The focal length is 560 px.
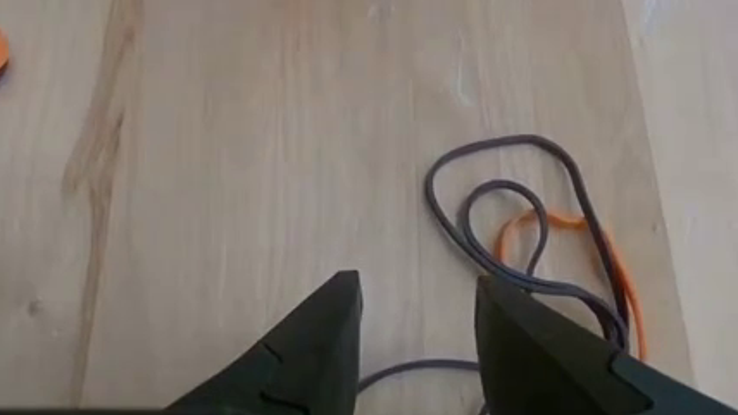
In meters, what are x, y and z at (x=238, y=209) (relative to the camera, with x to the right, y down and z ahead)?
(-0.039, 0.001, 0.169)

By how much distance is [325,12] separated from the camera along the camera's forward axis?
19.8 cm

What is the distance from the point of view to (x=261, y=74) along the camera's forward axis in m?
0.18

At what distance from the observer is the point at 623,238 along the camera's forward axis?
0.642ft

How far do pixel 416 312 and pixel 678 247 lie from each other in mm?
102

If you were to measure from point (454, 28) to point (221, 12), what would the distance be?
0.08m

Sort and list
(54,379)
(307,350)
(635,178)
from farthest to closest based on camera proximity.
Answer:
(635,178), (54,379), (307,350)

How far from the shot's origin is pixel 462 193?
0.614ft

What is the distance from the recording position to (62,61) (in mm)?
171

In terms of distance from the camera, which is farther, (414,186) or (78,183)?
(414,186)

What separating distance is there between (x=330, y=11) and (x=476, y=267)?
10.3 cm

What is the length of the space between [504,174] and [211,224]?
0.10 m

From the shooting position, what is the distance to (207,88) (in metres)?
0.18

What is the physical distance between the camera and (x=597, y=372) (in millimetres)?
68

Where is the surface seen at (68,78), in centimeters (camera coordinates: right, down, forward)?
(-9.2, -3.9, 16.9)

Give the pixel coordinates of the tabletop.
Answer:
(247, 111)

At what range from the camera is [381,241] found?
176 millimetres

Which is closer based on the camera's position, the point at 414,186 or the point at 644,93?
the point at 414,186
